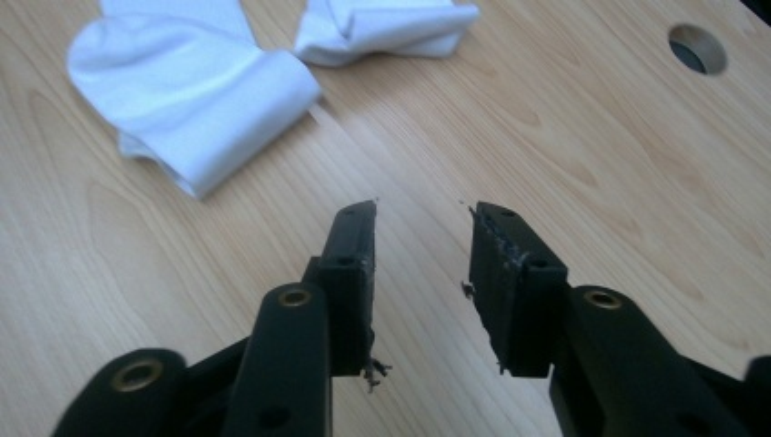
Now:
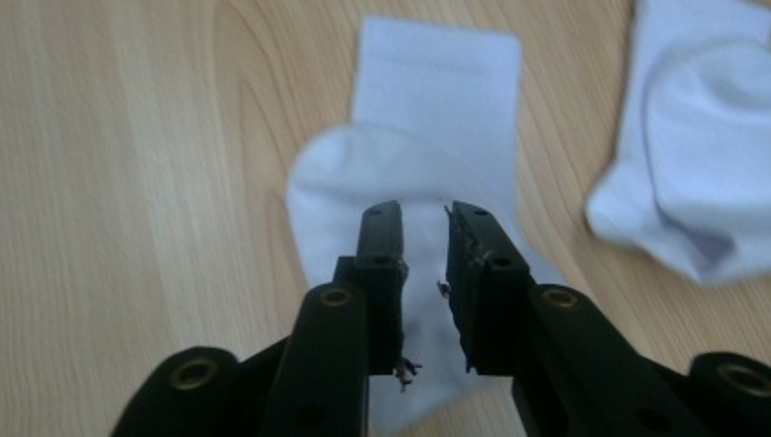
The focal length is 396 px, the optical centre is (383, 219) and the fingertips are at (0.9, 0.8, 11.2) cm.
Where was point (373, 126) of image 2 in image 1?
[125, 15]
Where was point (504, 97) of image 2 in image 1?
out of view
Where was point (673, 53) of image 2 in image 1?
out of view
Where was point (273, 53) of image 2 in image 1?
out of view
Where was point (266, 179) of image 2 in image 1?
[23, 80]
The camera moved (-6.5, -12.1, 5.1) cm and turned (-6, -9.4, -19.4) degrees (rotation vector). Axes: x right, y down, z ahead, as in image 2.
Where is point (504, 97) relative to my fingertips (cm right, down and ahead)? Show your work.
In image 1: out of view, so can't triangulate
Depth ≈ 17.3 cm
Right of the camera = (x − centre x) × depth / focal length = (504 − 383) × 17.3 / 396 = 5.3 cm
Down from the camera = (y − centre y) × depth / focal length = (97 − 219) × 17.3 / 396 = -5.3 cm
From the fingertips = (right, down, depth) − fingertips = (5.3, -5.3, 17.3) − (0.9, 0.8, 11.2) = (4.4, -6.1, 6.1) cm
Between the fingers? no
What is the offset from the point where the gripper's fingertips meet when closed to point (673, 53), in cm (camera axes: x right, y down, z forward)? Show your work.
In image 1: out of view, so can't triangulate
Depth ≈ 18.7 cm
Right of the camera ≈ 13.9 cm
Down from the camera ≈ -7.9 cm
From the fingertips = (right, down, depth) − fingertips = (13.9, -7.9, 18.7) − (0.9, 0.8, 11.2) = (13.0, -8.7, 7.5) cm
Between the fingers? no
